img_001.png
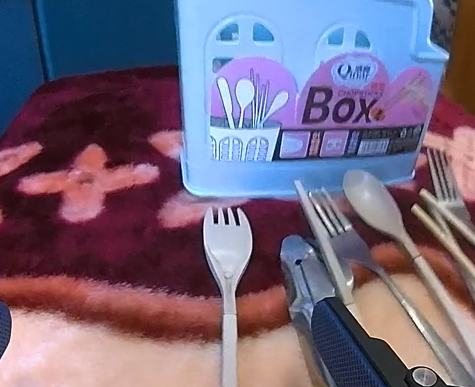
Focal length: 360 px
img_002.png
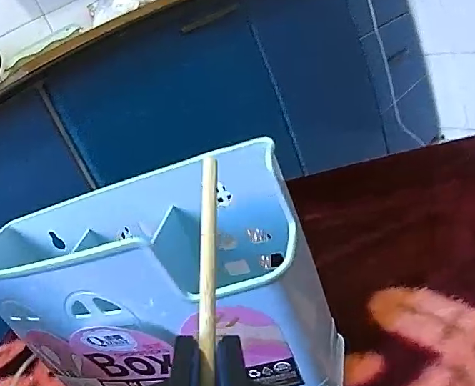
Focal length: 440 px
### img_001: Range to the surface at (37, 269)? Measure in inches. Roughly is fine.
The surface at (37, 269) sits about 6 in away.

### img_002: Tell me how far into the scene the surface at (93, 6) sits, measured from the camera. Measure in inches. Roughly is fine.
The surface at (93, 6) sits about 45 in away.

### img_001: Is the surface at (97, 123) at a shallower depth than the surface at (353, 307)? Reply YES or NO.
NO

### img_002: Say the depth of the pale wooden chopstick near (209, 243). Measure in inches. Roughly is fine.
The depth is 6 in.

